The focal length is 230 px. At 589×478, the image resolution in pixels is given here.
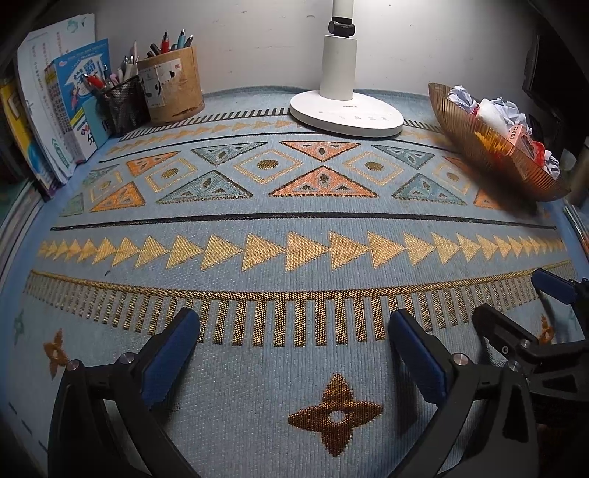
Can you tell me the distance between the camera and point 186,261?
13.4 cm

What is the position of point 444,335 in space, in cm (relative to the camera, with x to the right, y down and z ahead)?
(8.9, 5.3, 10.3)

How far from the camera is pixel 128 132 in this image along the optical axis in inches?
11.23

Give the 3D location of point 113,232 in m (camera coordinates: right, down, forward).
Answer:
(-0.153, -0.011, 0.150)

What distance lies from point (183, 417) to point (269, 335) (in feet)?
0.217

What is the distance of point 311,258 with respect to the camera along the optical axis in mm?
136

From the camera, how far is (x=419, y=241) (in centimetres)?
14.4

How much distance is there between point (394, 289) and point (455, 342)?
0.054 metres

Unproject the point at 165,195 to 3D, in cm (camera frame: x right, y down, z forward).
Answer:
(-11.2, -4.4, 17.4)

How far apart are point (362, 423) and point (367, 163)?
20.5 centimetres

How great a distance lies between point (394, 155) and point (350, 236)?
131 mm

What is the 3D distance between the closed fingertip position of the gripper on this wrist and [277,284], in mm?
16

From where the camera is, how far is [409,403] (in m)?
0.083

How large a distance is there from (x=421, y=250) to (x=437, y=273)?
0.066 ft

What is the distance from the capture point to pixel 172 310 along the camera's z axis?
0.114 meters

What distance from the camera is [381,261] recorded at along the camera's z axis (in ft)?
0.440

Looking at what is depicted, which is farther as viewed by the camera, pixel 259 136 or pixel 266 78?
pixel 266 78

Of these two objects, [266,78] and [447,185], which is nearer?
[447,185]

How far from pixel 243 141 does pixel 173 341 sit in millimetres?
212

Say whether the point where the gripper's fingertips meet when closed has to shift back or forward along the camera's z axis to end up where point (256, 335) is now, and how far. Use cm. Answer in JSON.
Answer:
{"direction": "back", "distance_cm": 2.3}

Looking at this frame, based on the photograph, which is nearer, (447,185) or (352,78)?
(447,185)

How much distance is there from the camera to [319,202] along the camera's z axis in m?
0.165

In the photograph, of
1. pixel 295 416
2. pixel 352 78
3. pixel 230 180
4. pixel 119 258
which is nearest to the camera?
pixel 295 416

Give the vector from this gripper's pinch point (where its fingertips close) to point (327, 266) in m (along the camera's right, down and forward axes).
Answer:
(0.021, -0.022, 0.002)

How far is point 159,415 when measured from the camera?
0.077 metres

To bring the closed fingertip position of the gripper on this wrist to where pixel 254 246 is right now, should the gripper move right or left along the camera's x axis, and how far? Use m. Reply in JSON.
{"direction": "left", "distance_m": 0.023}

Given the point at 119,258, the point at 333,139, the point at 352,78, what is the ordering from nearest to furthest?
the point at 119,258 → the point at 333,139 → the point at 352,78
